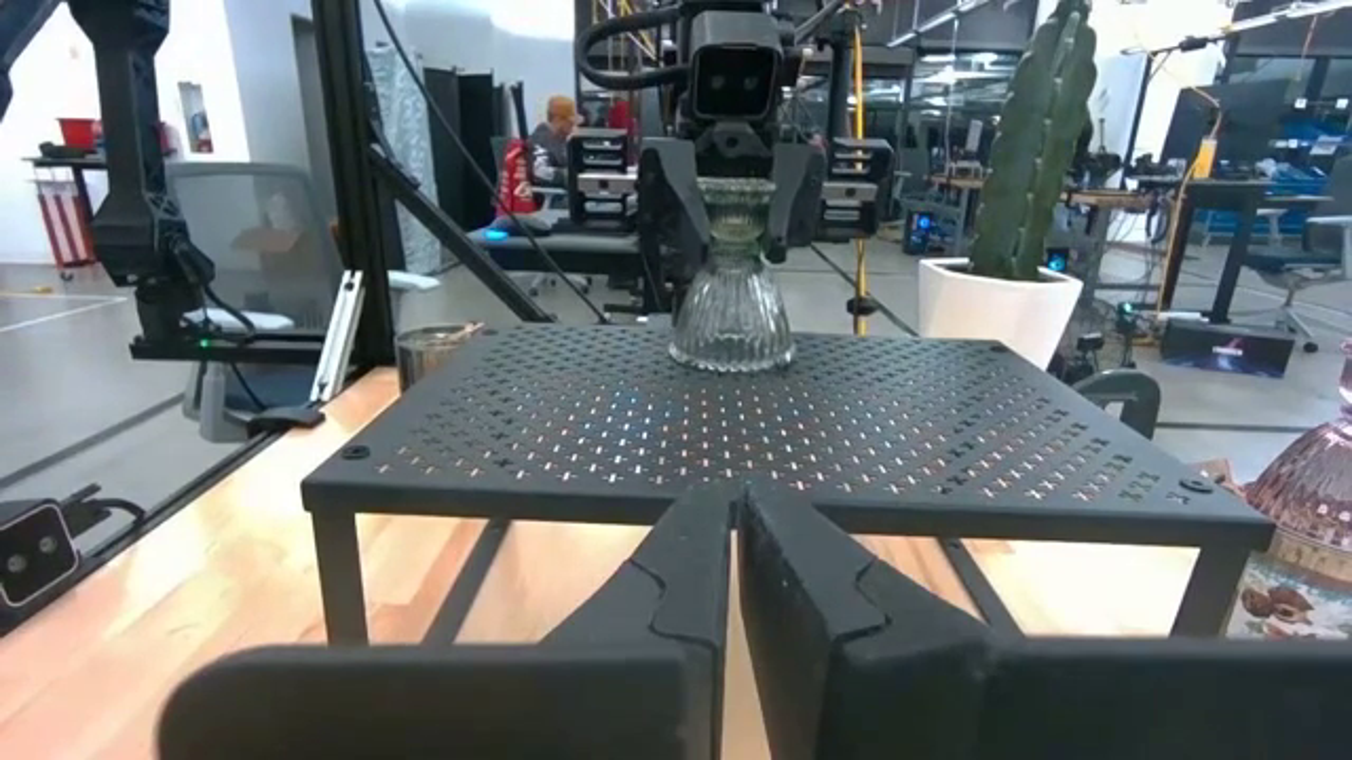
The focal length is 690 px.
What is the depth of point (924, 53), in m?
4.787
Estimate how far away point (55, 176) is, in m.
4.779
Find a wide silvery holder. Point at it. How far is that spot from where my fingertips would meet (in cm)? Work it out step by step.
Where the fingertips would meet: pixel (737, 500), depth ≈ 10.9 cm
Wide silvery holder: pixel (734, 338), depth ≈ 34.8 cm
Ahead = object depth − fingertip depth = 34.8 − 10.9 = 23.9 cm
Right of the fingertips ≈ 2.1 cm
Down from the fingertips ≈ -4.1 cm
Distance = √(ahead² + right² + down²) = √(23.9² + 2.1² + (-4.1)²) = 24.3 cm
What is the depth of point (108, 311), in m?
4.205
